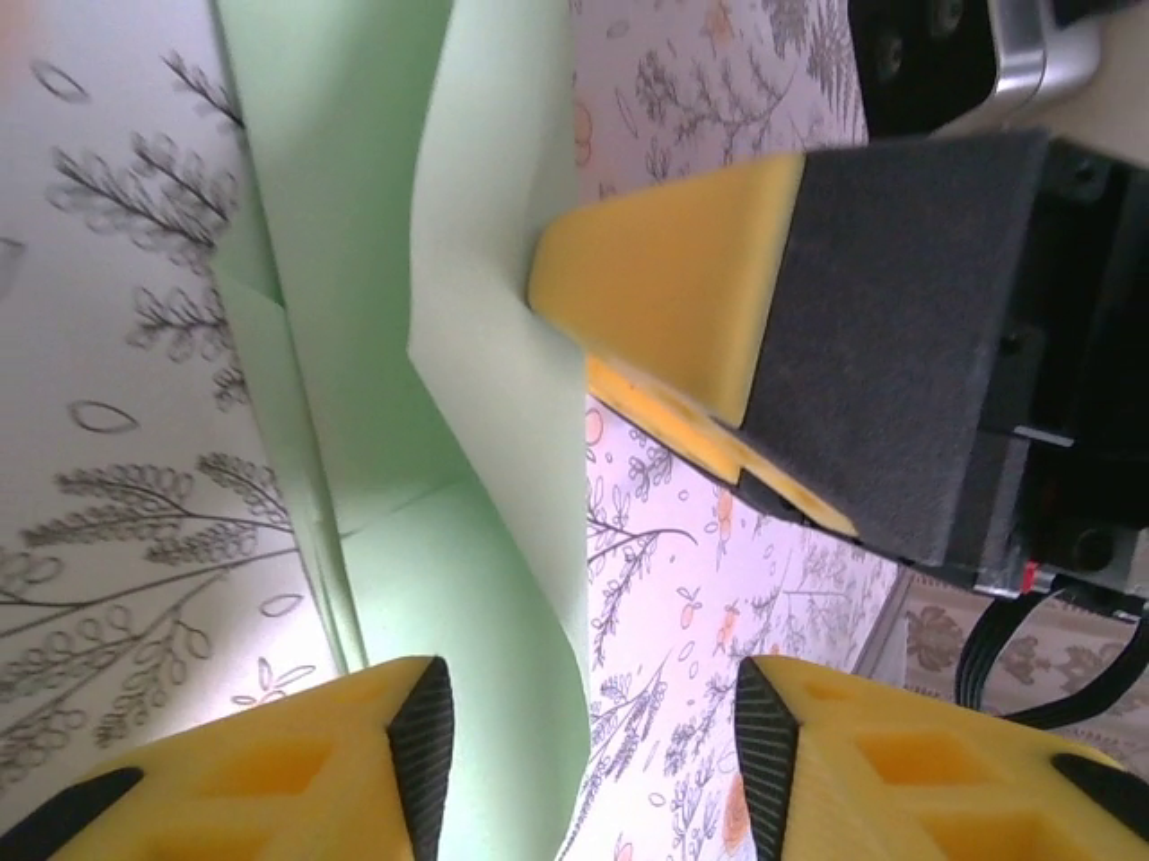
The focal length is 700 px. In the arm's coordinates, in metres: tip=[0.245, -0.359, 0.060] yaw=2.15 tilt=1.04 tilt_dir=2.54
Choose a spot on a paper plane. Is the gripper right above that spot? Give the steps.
Paper plane: at (342, 198)
Where the gripper would land: (372, 622)
Error right in the image ≈ -0.003 m
Error up in the image ≈ 0.068 m
Image right, in the arm's axes = (cos(yaw), sin(yaw)) = (cos(2.15), sin(2.15)) = (-0.547, 0.837)
Image up, in the arm's axes = (-sin(yaw), cos(yaw)) = (-0.837, -0.547)
Move = error right * image right + error up * image up = -0.003 * (-0.547, 0.837) + 0.068 * (-0.837, -0.547) = (-0.055, -0.040) m
New position = tip + move = (0.245, -0.359) + (-0.055, -0.040) = (0.190, -0.399) m
Length of the move = sqrt((-0.055)^2 + (-0.040)^2) = 0.068 m
Lined up (within 0.02 m)? 0.068 >= 0.02, so no
